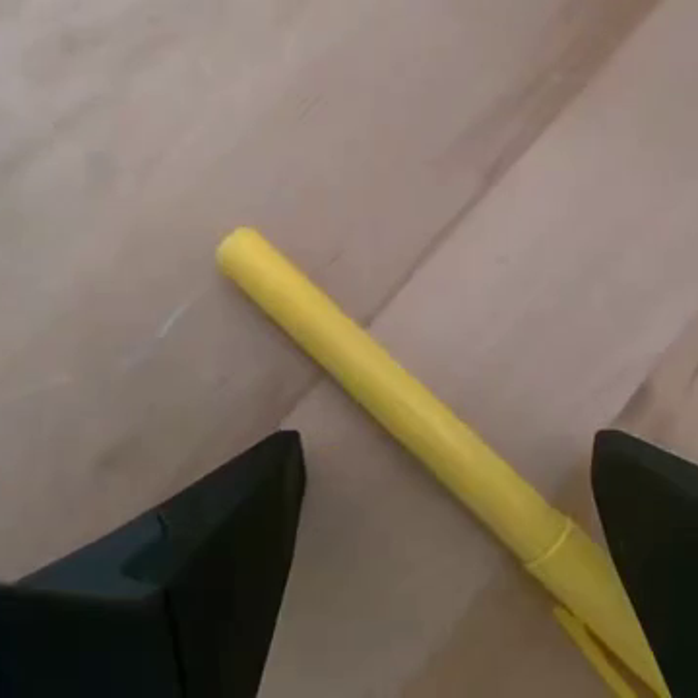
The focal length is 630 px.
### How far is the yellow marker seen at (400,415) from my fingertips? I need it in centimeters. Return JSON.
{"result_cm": 1.4}

